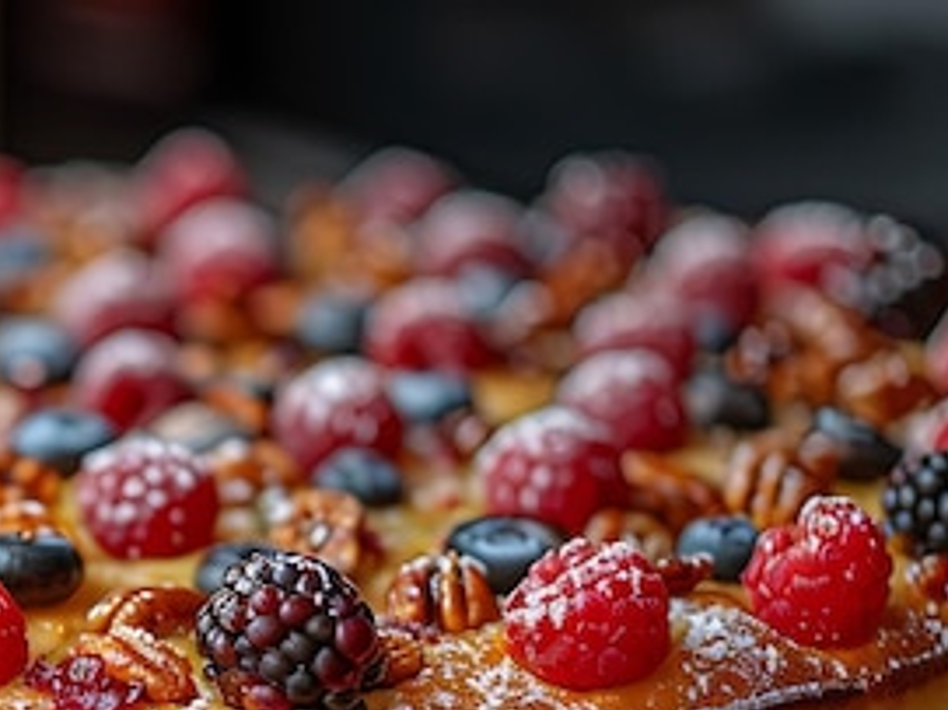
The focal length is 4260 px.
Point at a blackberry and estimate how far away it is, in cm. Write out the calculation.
Pixel: (288, 638)
Edge pixels: (222, 585), (362, 697)
Apparent size = sqrt((362 - 222)**2 + (697 - 585)**2) = 179 px
Actual size ~ 2.6 cm
Distance = focal length * actual size / apparent size = 4260 * 2.6 / 179 = 61.9 cm
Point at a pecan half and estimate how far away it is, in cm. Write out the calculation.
Pixel: (145, 638)
Edge pixels: (106, 596), (194, 697)
Apparent size = sqrt((194 - 106)**2 + (697 - 596)**2) = 134 px
Actual size ~ 2.0 cm
Distance = focal length * actual size / apparent size = 4260 * 2.0 / 134 = 63.6 cm
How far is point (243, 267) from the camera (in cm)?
83.5
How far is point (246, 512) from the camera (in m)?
0.70
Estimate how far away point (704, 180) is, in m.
1.06
